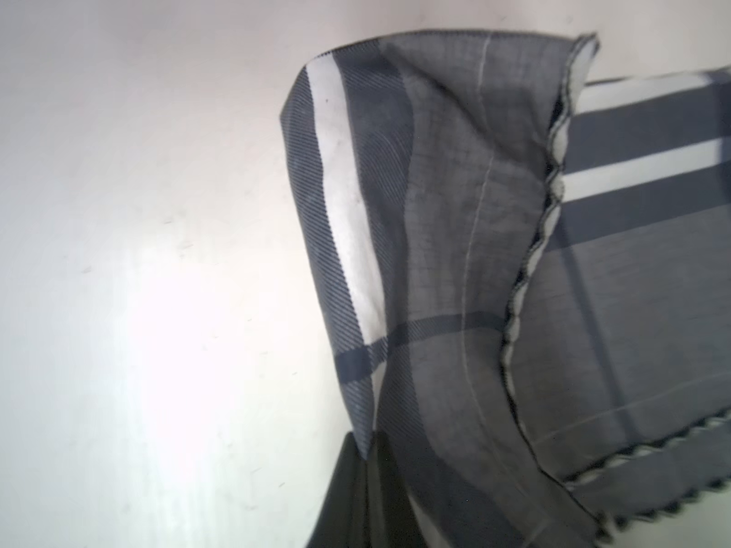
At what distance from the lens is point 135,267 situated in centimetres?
13.3

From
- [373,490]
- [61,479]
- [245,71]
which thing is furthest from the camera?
[245,71]

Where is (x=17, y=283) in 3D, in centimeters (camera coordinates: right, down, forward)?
(-14.5, 0.4, 12.5)

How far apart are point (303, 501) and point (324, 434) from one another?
0.03 metres

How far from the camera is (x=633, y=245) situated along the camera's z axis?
16.8 centimetres

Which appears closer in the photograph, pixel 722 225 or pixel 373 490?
pixel 373 490

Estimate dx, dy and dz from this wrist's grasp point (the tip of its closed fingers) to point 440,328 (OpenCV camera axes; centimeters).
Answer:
(3.4, -2.8, 3.8)

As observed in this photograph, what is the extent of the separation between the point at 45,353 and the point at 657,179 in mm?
309

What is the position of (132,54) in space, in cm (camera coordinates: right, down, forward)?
(-11.2, -9.8, 14.4)

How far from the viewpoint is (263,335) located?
138mm

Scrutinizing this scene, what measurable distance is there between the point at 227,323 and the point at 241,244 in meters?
0.03

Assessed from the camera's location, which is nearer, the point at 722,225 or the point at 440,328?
the point at 440,328

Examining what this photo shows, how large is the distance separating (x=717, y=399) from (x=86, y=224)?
318mm

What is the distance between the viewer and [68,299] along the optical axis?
0.13 m

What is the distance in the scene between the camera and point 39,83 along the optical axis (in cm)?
13.5

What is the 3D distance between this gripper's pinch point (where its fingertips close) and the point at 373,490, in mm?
25

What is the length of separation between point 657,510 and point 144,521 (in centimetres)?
23.1

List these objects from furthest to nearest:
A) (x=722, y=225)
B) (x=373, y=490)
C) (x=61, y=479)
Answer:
(x=722, y=225), (x=61, y=479), (x=373, y=490)

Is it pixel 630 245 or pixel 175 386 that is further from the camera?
pixel 630 245

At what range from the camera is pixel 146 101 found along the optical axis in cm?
14.3

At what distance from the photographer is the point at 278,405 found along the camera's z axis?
13.5 centimetres

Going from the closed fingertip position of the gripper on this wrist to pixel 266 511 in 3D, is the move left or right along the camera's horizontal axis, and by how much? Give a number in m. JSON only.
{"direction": "left", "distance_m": 0.041}

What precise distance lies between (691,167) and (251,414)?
0.27 m

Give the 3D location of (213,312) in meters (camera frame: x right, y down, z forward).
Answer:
(-0.068, 0.016, 0.136)

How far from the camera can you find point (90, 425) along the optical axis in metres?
0.12

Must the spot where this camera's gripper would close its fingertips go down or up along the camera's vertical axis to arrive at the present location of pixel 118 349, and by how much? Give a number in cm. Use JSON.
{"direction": "up", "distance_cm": 2.0}

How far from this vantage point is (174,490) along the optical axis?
125 mm
